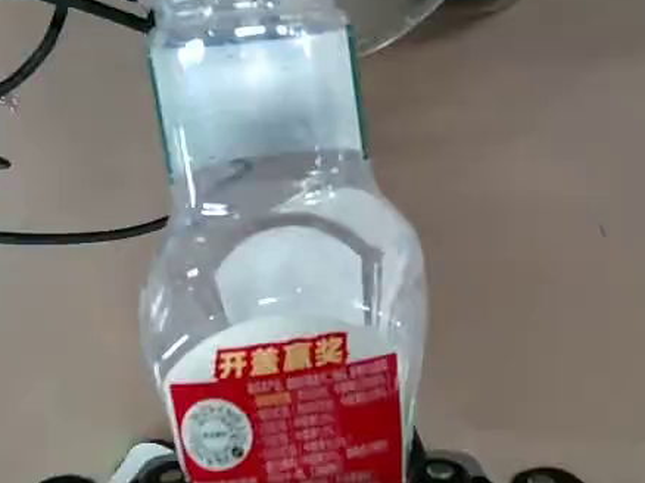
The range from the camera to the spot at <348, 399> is 10.1 centimeters.
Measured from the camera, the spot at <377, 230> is 10.8 centimeters away.
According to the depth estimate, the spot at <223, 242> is 10.2 centimeters from the camera.
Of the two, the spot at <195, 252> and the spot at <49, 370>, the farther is the spot at <49, 370>.
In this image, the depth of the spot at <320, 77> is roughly 10.3 centimeters.
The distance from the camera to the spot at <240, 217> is 10.2 centimeters.
